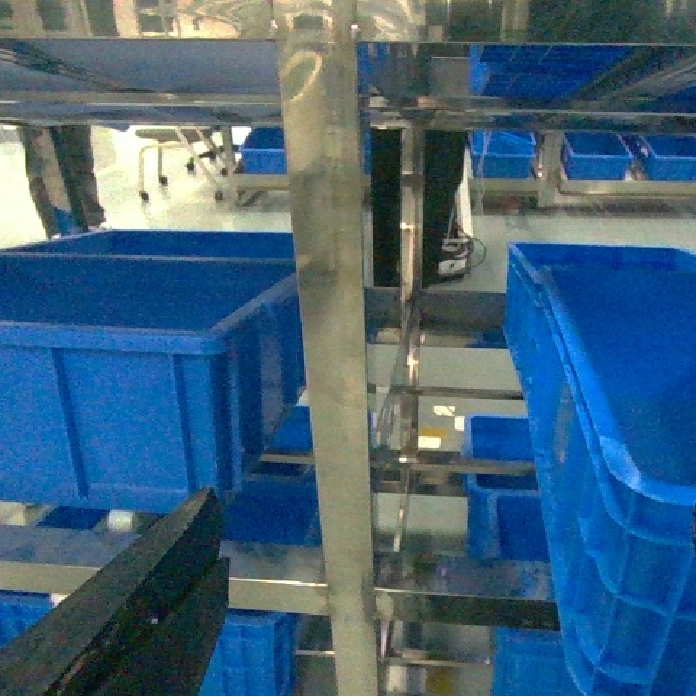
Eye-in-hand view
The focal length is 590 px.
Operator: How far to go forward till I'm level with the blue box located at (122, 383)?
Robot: It's 32.4 cm.
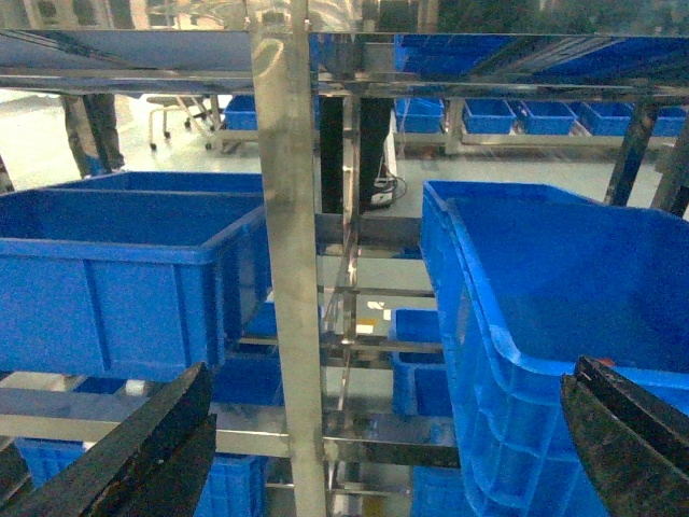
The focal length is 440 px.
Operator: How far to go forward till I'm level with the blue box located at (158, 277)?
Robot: It's 32.2 cm.
